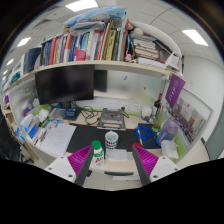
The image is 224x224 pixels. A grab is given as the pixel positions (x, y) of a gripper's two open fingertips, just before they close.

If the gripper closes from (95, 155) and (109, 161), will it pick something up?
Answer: No

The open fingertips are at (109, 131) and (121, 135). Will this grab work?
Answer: No

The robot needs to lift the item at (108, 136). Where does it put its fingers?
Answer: [[104, 137], [117, 143]]

